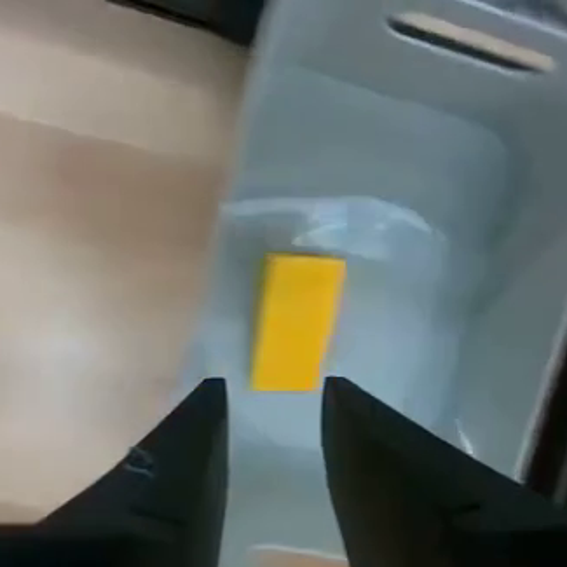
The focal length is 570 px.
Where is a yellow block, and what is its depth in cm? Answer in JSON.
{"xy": [302, 278], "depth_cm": 22.6}
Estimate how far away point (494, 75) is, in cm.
20.1
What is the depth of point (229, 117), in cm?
23.8
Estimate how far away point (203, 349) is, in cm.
25.1
